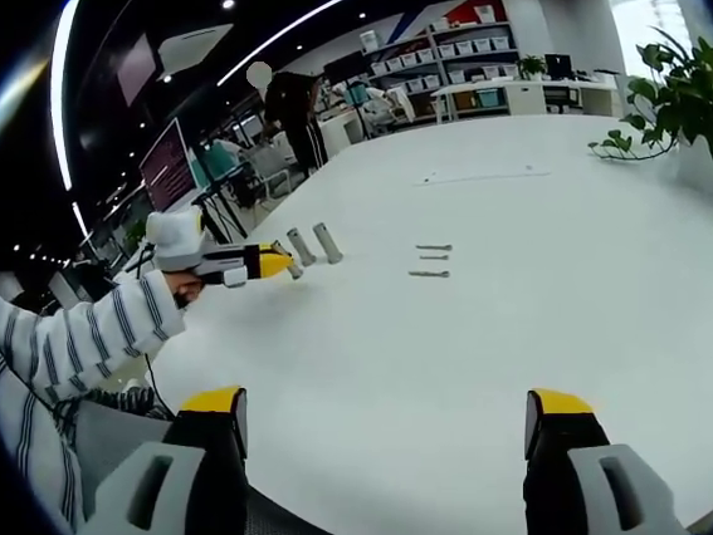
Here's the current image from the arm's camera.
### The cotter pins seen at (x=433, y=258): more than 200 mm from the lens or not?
yes

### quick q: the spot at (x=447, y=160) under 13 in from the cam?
no

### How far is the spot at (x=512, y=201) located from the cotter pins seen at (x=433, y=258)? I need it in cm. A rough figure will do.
roughly 18 cm

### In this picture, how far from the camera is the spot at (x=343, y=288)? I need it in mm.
roughly 360 mm

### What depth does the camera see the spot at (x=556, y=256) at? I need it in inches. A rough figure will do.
roughly 10 in

